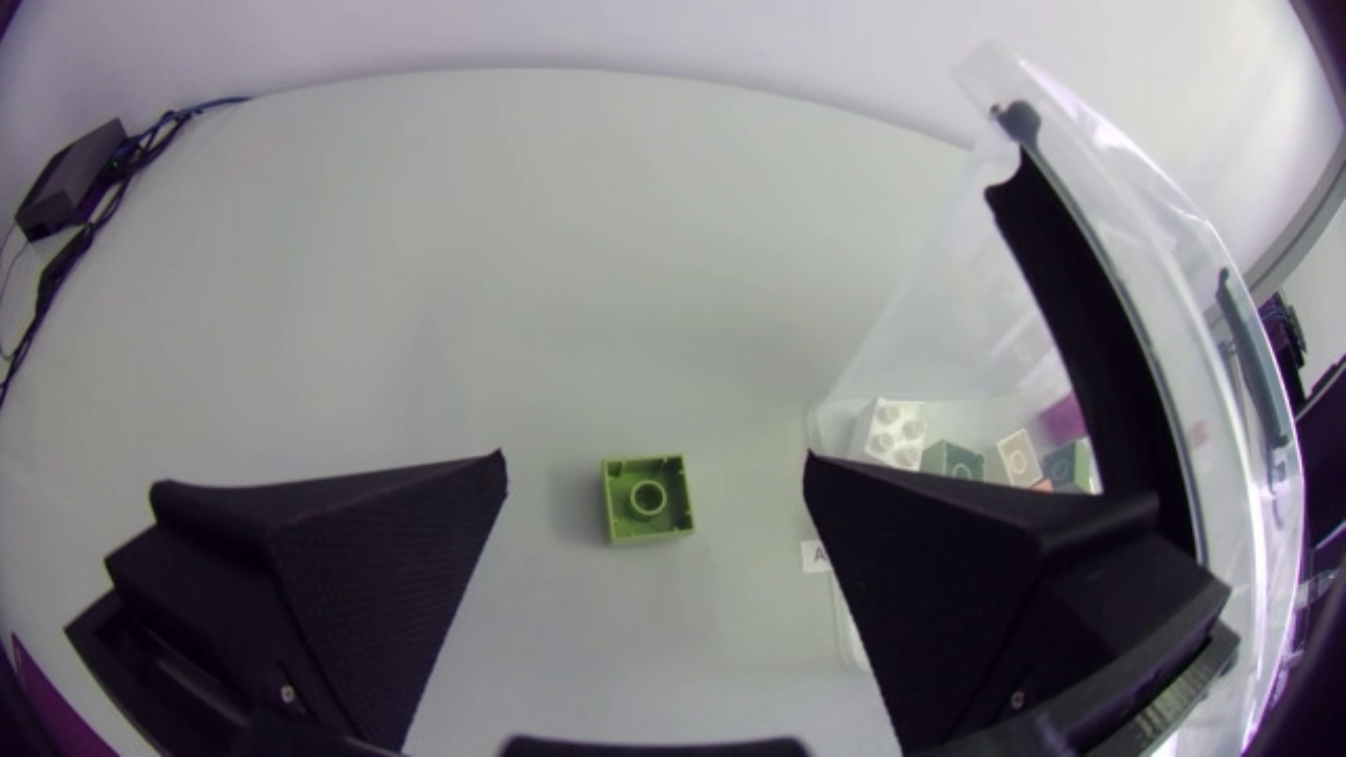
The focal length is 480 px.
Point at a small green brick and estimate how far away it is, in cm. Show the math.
Pixel: (646, 497)
Edge pixels: (607, 501), (688, 492)
Size in the image = √((688 − 607)² + (501 − 492)²) = 81 px
Actual size ≈ 3.1 cm
Depth = focal length × actual size ÷ size in the image = 480 × 3.1 ÷ 81 = 18.4 cm
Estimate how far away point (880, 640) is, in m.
0.07
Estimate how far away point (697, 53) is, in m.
0.36
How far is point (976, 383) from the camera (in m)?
0.23
